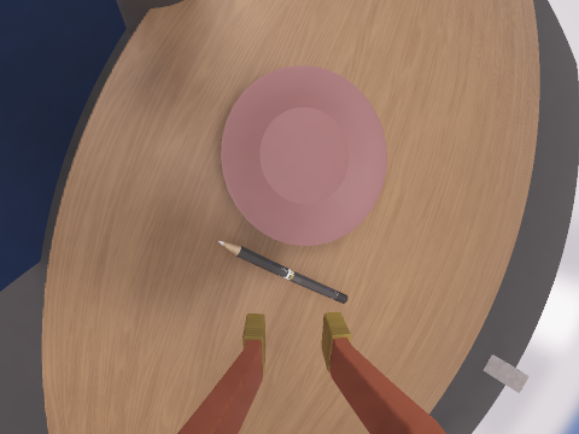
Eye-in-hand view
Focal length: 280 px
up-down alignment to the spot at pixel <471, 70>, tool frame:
23.9 cm up.
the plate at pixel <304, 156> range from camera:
22.5 cm.
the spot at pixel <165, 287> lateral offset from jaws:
9.9 cm left.
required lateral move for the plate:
Right.
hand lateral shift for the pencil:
0.1 cm left.
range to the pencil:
23.2 cm.
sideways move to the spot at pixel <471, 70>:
26.4 cm right.
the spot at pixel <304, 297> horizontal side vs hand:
Right.
